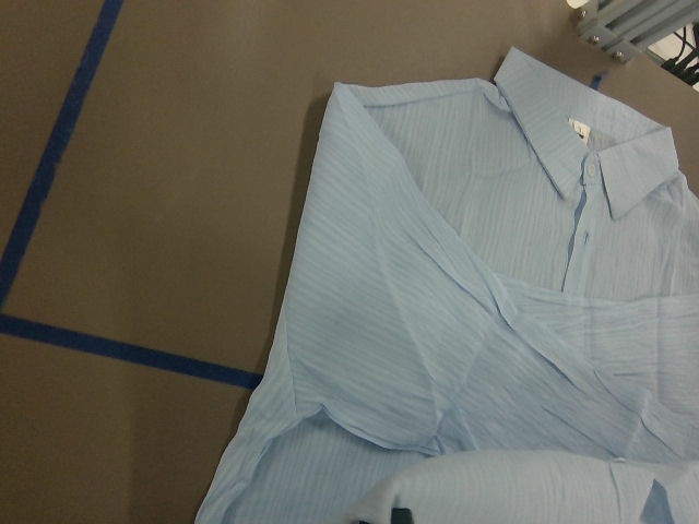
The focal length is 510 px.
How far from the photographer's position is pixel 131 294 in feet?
0.988

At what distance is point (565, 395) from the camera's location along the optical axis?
418 millimetres

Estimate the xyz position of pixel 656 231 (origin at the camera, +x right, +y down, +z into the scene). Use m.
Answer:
(0.299, -0.032, 0.494)

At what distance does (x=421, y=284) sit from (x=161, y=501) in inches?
8.69

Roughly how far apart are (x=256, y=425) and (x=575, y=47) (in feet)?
1.450

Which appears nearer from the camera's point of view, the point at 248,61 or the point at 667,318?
the point at 248,61

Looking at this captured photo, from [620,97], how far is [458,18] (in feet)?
0.634

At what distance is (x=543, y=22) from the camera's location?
0.470m

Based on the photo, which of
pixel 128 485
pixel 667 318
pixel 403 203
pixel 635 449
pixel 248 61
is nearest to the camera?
pixel 128 485

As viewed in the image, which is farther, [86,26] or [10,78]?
[86,26]

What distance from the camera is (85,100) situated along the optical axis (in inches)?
12.05

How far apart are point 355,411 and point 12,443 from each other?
199mm

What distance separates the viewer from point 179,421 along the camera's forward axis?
30.2cm

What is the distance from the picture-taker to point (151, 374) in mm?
300

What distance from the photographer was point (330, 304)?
1.146 ft

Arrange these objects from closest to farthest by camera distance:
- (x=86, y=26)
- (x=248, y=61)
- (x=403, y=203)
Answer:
1. (x=86, y=26)
2. (x=248, y=61)
3. (x=403, y=203)

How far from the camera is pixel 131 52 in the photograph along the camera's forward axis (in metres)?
0.321

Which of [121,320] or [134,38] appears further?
[134,38]

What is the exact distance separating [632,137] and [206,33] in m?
0.406

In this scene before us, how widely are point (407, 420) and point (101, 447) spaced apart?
0.195 metres

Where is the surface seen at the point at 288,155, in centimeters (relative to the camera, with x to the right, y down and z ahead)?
(-4.3, -7.6, 35.4)

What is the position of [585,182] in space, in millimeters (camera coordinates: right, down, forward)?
(215, -75, 462)

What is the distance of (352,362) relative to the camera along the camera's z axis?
13.74 inches
